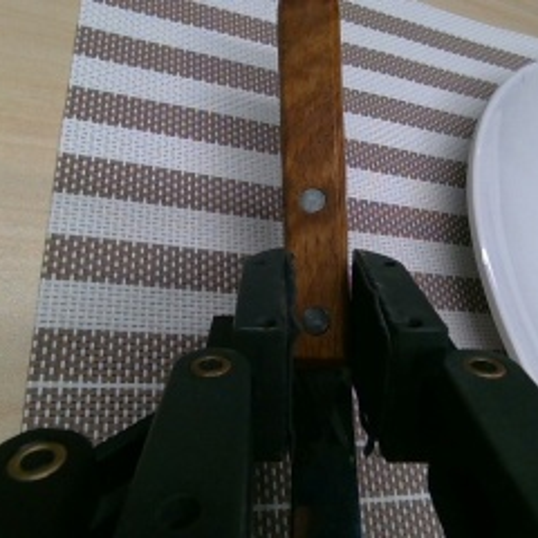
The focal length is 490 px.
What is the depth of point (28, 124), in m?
0.12
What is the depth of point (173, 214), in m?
0.12
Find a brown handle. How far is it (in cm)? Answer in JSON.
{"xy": [308, 32], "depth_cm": 9.6}
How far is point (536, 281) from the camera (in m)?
0.15
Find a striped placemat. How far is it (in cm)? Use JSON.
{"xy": [167, 198], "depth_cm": 12.6}
